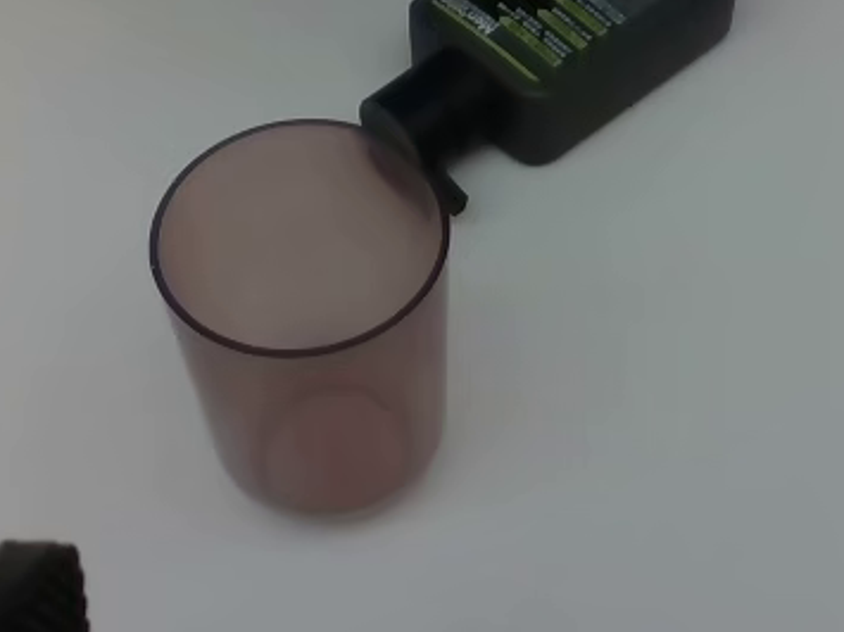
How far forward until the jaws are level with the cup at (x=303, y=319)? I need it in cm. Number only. 24.9
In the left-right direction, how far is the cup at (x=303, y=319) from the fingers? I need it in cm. left: 5.4
